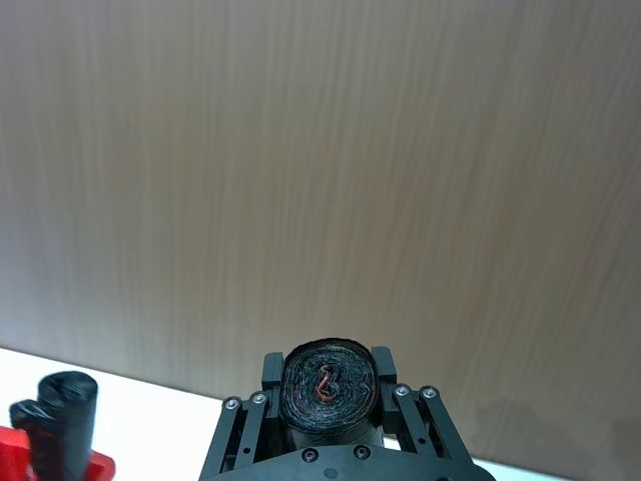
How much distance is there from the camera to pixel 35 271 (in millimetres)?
494

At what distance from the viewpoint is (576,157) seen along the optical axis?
346 mm

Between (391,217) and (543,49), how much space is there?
190 mm

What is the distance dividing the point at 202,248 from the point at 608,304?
426 mm

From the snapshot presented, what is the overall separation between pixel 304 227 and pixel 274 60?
16.3 cm

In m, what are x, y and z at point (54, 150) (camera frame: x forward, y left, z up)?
(0.431, 0.291, 0.099)

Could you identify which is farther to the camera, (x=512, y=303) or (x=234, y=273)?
(x=234, y=273)

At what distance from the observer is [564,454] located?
18.21 inches

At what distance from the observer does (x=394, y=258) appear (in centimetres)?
41.0

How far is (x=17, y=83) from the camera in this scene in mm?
410

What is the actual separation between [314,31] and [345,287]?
0.252 meters

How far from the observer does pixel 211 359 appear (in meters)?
0.498

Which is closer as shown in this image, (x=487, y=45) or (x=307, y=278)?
(x=487, y=45)

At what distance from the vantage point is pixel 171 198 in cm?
42.8

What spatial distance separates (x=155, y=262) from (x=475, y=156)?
36.3 cm

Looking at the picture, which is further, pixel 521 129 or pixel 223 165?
pixel 223 165

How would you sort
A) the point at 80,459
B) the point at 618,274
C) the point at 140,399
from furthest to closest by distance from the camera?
the point at 140,399 > the point at 618,274 > the point at 80,459

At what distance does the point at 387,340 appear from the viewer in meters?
0.446

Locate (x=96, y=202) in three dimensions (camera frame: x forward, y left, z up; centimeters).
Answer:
(44.5, 25.2, 4.3)

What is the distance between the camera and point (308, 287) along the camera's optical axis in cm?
43.8

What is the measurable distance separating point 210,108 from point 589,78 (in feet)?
1.102

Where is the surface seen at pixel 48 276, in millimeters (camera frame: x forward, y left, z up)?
(494, 342, -44)

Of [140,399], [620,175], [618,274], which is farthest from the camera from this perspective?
[140,399]
